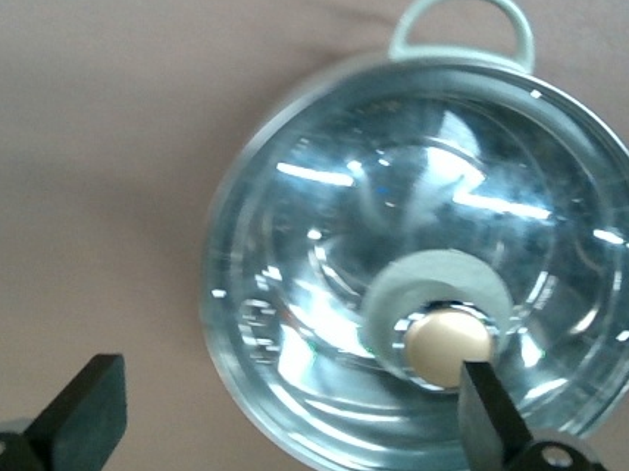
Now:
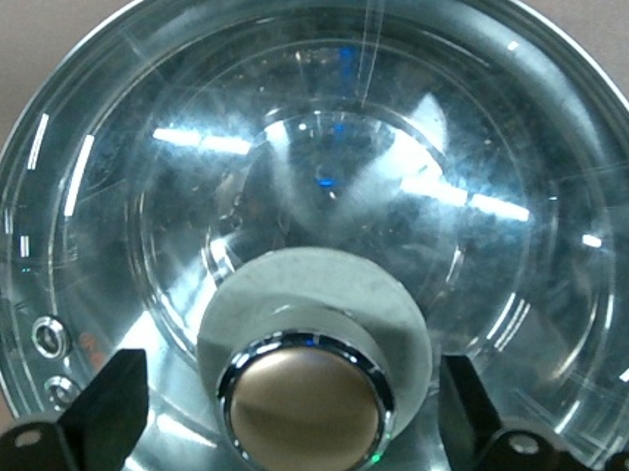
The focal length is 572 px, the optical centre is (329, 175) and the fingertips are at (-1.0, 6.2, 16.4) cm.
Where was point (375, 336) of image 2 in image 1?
[481, 302]
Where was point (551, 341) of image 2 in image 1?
[574, 304]
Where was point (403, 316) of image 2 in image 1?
[496, 290]
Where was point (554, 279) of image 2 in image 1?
[574, 260]
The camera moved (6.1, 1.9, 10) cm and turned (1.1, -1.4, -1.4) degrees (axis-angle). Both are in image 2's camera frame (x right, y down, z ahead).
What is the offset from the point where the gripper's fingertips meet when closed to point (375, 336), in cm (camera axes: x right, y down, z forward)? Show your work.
Match in image 1: (481, 302)
Lens distortion: small
With the camera's turn undone = (481, 302) rotated by (-1.1, 1.4, 1.4) degrees = (493, 318)
Disparity in x = 493 - 375 = 118 px
Pixels from centre = 493 - 329 = 164 px
Depth = (focal length · move right - pixels from centre · move ahead) / disparity = (572 · 6.1 - 164 · 10) / 118 = (3489.2 - 1640) / 118 = 1849.2 / 118 = 15.7 cm
Right of the camera = (x - centre x) · depth / focal length = (375 - 329) · 15.7 / 572 = 1.3 cm
Down from the camera = (y - centre y) · depth / focal length = (336 - 175) · 15.7 / 572 = 4.4 cm
From the fingertips = (right, down, depth) - fingertips = (1.3, 4.4, 15.7) - (-1.0, 6.2, 16.4) = (2.3, -1.8, -0.7) cm
Would the fingertips close on that exact spot? maybe
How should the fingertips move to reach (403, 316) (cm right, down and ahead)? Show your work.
Match in image 1: (496, 290)
Lens distortion: small
With the camera's turn undone = (496, 290) rotated by (-1.1, 1.4, 1.4) degrees = (509, 307)
Disparity in x = 509 - 403 = 106 px
Pixels from centre = 509 - 329 = 180 px
Depth = (focal length · move right - pixels from centre · move ahead) / disparity = (572 · 6.1 - 180 · 10) / 106 = (3489.2 - 1800) / 106 = 1689.2 / 106 = 15.9 cm
Right of the camera = (x - centre x) · depth / focal length = (403 - 329) · 15.9 / 572 = 2.1 cm
Down from the camera = (y - centre y) · depth / focal length = (316 - 175) · 15.9 / 572 = 3.9 cm
From the fingertips = (right, down, depth) - fingertips = (2.1, 3.9, 15.9) - (-1.0, 6.2, 16.4) = (3.1, -2.3, -0.5) cm
Would the fingertips close on that exact spot? no
